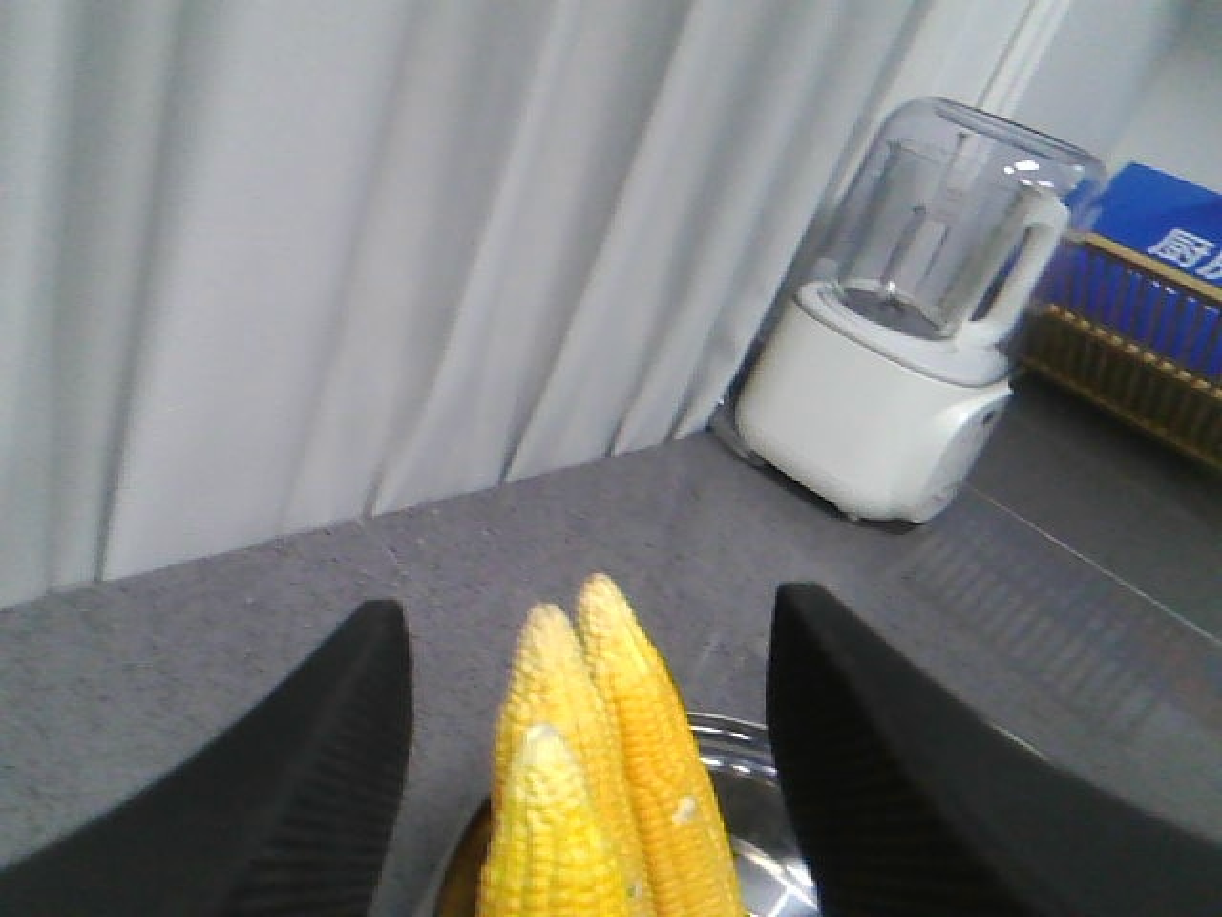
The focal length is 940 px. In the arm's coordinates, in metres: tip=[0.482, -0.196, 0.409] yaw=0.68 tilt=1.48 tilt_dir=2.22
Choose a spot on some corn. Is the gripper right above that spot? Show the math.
Corn: pixel (694, 879)
Going straight down, the gripper lands: below the image
Offset right in the image ≈ 0.104 m
Offset up in the image ≈ 0.125 m
Image right, in the arm's axes = (cos(yaw), sin(yaw)) = (cos(0.68), sin(0.68)) = (0.778, 0.629)
Image up, in the arm's axes = (-sin(yaw), cos(yaw)) = (-0.629, 0.778)
Move = offset right · image right + offset up · image up = 0.104 · (0.778, 0.629) + 0.125 · (-0.629, 0.778) = (0.002, 0.163) m
New position = tip + move = (0.482, -0.196) + (0.002, 0.163) = (0.484, -0.033) m
Length of the move = √(0.002² + 0.163²) = 0.163 m
Lined up (within 0.02 m)? 0.163 ≥ 0.02, so no
